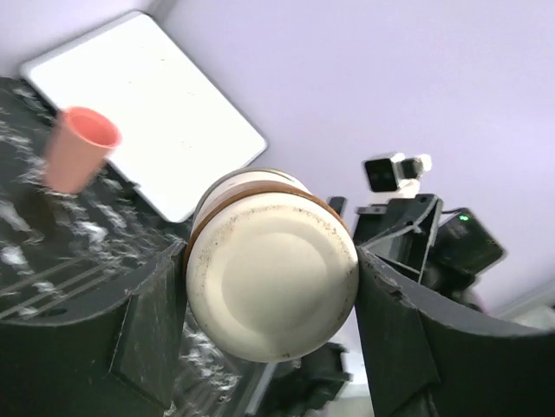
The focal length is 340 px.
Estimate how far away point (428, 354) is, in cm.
7.7
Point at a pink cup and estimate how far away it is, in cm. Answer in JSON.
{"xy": [81, 154], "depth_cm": 50.0}
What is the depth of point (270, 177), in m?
0.175
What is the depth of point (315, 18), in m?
0.687
